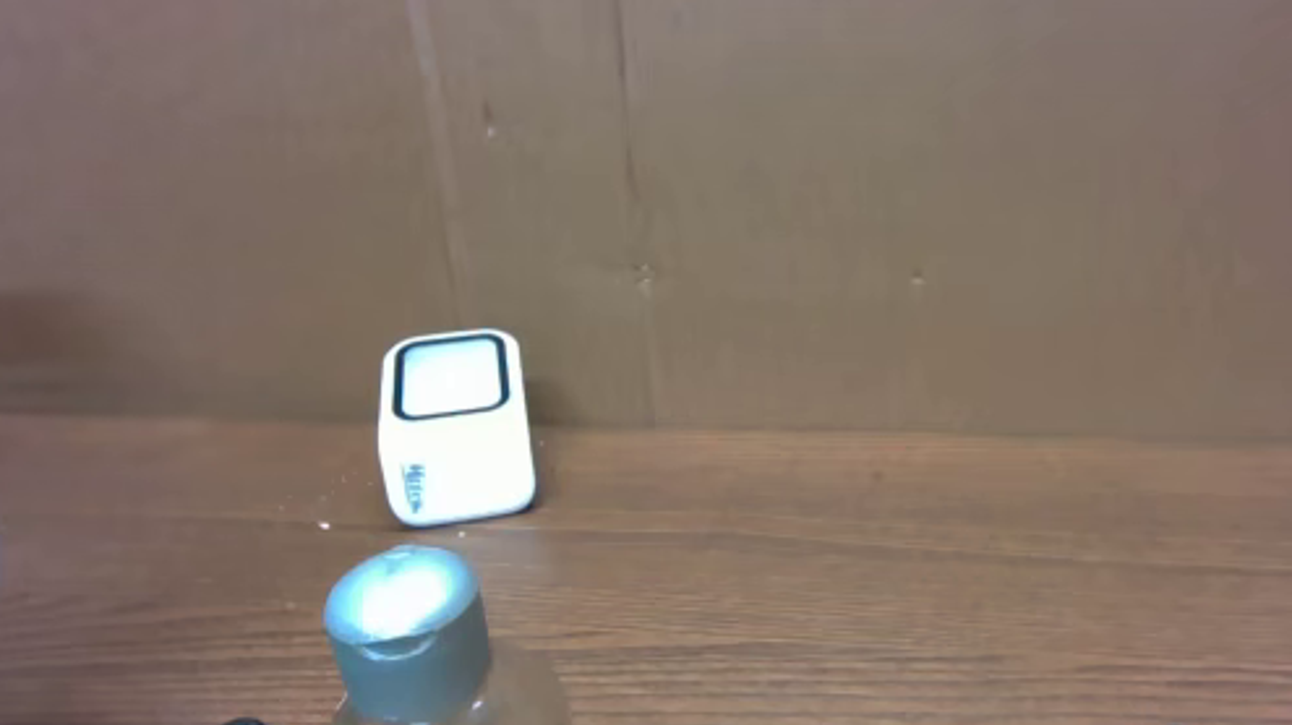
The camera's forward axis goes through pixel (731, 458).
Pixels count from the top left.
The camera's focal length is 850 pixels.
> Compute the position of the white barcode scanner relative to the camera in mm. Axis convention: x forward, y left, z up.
(511, 165, -3)
